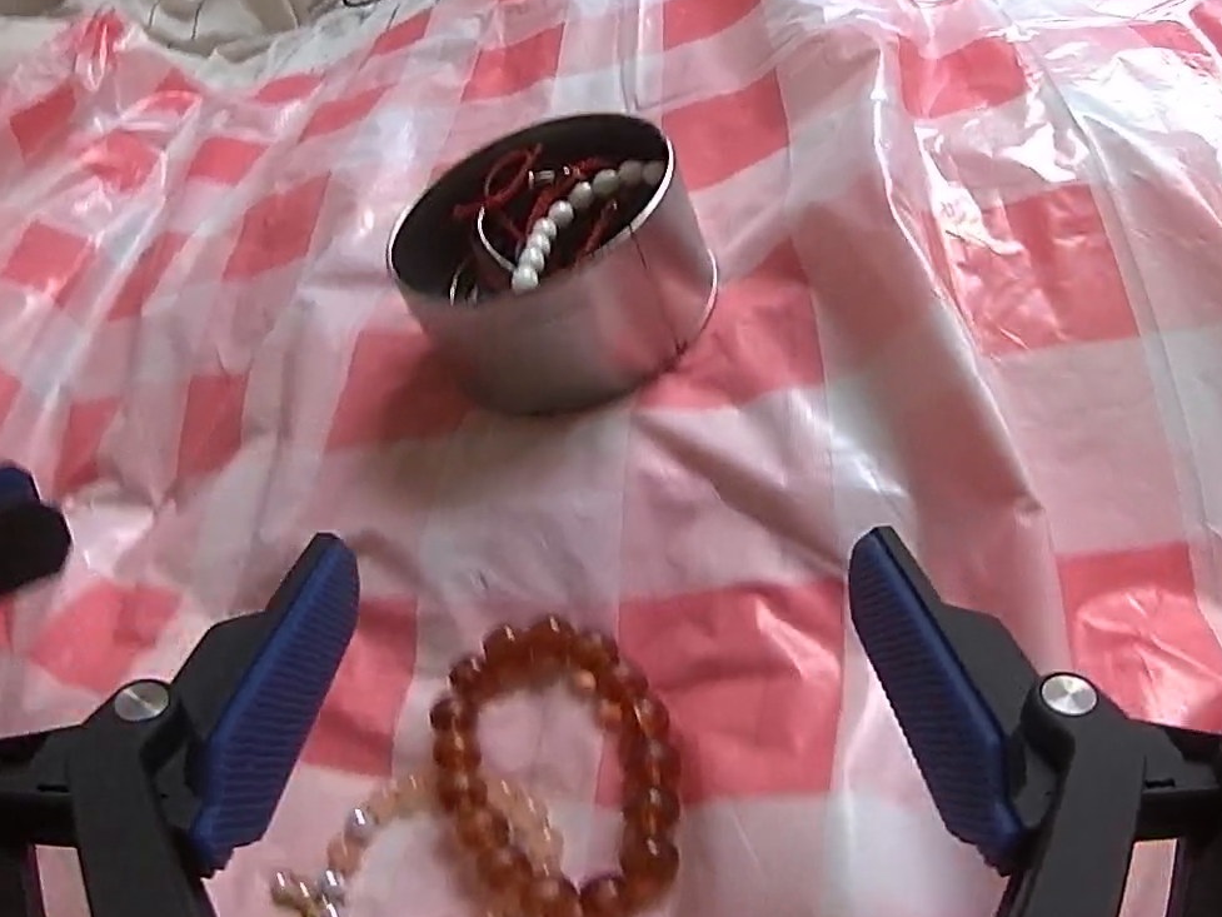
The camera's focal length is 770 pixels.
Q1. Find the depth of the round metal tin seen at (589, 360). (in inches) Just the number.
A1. 8.7

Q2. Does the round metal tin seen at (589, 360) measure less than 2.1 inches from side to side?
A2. No.

